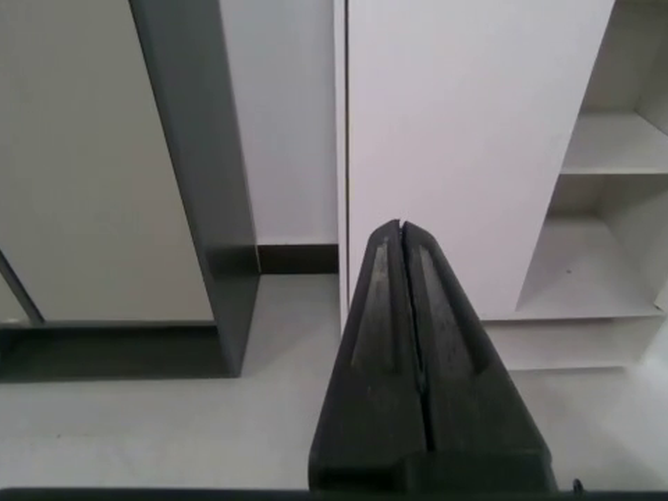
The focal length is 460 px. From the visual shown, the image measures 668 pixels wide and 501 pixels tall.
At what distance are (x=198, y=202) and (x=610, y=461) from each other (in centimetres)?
55.4

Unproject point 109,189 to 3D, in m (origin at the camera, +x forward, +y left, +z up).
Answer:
(0.421, 0.201, 0.054)

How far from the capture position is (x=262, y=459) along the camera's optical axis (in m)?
0.52

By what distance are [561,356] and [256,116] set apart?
0.53m

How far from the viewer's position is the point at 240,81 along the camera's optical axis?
581 mm

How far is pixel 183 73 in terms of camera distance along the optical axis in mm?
408

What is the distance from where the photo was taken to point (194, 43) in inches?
17.30

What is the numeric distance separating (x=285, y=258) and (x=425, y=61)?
1.529 ft

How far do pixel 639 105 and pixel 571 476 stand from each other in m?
0.48

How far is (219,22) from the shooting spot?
0.53 meters

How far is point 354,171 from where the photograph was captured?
40.9 centimetres

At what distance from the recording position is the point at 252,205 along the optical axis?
69.9 centimetres

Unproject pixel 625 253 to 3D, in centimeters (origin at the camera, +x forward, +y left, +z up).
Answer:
(59.6, -40.2, -0.5)

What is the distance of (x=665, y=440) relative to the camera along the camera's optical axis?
53.0 cm

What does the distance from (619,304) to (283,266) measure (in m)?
0.50

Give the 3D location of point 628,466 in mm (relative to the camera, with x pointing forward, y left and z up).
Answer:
(508, -350, -258)

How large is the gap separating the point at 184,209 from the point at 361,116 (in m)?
0.19

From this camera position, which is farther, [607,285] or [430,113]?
[607,285]

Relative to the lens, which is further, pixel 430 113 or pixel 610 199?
pixel 610 199

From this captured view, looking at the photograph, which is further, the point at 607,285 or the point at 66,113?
the point at 607,285

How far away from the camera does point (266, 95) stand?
59.1cm
